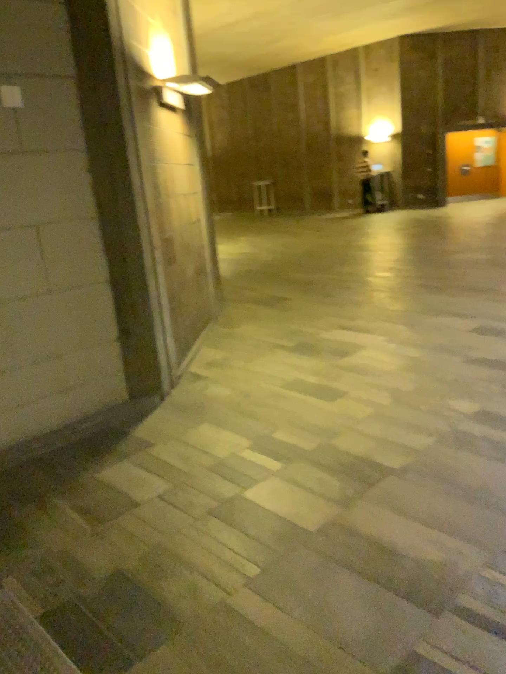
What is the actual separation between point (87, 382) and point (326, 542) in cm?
197

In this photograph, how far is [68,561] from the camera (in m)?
2.27

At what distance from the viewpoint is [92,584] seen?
212 centimetres

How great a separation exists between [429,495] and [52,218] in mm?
2513

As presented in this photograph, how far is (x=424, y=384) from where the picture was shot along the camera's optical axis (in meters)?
3.74

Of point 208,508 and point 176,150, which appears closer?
point 208,508

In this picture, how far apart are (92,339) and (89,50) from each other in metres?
1.71

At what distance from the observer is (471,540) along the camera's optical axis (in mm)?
2184

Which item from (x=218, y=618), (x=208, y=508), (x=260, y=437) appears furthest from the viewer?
(x=260, y=437)

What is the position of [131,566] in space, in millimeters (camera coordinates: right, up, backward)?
(-467, -921, -2197)

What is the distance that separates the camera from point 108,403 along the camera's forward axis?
146 inches

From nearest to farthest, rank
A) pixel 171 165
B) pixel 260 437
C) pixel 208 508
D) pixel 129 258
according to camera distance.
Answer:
1. pixel 208 508
2. pixel 260 437
3. pixel 129 258
4. pixel 171 165

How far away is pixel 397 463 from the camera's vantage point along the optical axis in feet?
9.12

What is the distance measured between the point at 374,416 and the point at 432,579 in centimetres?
140

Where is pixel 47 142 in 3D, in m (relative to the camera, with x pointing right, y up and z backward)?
(-1.16, 1.06, -3.20)

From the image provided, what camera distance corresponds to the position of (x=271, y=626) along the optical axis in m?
1.84

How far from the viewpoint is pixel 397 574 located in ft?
6.66

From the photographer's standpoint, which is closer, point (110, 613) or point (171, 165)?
point (110, 613)

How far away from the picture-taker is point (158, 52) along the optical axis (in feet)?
12.6

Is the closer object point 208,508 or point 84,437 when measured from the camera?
point 208,508

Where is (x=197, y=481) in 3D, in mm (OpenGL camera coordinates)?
(-266, -749, -2777)

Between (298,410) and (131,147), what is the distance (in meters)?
1.91

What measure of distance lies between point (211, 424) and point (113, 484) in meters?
0.78
